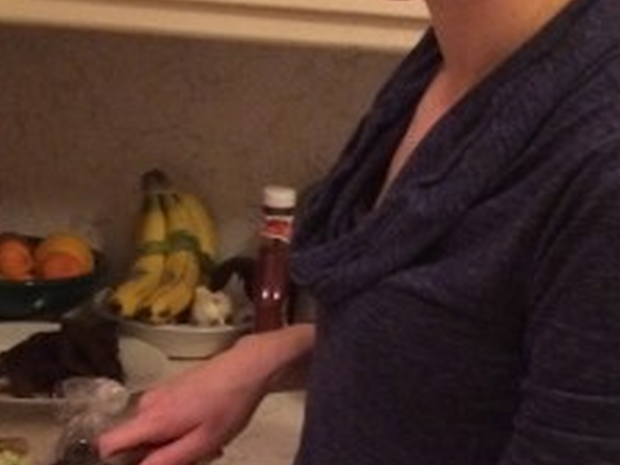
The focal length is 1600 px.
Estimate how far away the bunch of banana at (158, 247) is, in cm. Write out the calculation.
Edges: (167, 175), (128, 320)
Real size ≈ 17.1 cm
Apparent size = sqrt((167 - 128)^2 + (320 - 175)^2) = 150 px
Distance from the camera = focal length * real size / apparent size = 1600 * 17.1 / 150 = 182.4 cm
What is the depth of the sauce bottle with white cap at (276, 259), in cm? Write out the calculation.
Edges: (275, 185), (269, 331)
Real size ≈ 15.7 cm
Apparent size = sqrt((275 - 269)^2 + (331 - 185)^2) = 146 px
Distance from the camera = focal length * real size / apparent size = 1600 * 15.7 / 146 = 172.1 cm
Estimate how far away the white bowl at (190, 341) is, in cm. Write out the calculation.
Edges: (121, 331), (244, 334)
Real size ≈ 13.3 cm
Apparent size = sqrt((244 - 121)^2 + (334 - 331)^2) = 123 px
Distance from the camera = focal length * real size / apparent size = 1600 * 13.3 / 123 = 173.0 cm
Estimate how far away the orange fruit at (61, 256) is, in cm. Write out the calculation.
Edges: (34, 256), (95, 256)
Real size ≈ 7.0 cm
Apparent size = 95 - 34 = 61 px
Distance from the camera = focal length * real size / apparent size = 1600 * 7.0 / 61 = 183.6 cm
